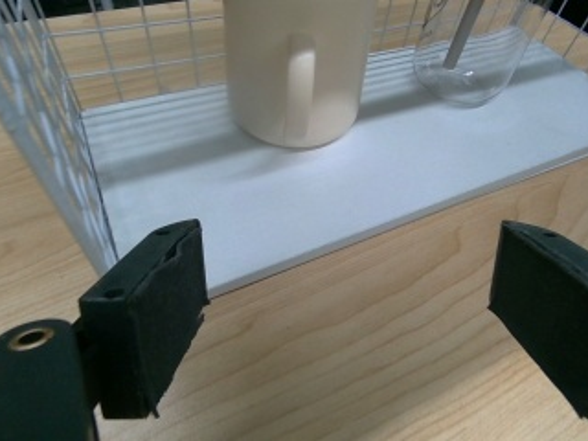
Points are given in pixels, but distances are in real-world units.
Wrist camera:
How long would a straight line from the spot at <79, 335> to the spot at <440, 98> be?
0.289 m
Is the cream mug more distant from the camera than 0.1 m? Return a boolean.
true
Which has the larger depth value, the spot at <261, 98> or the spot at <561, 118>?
the spot at <561, 118>
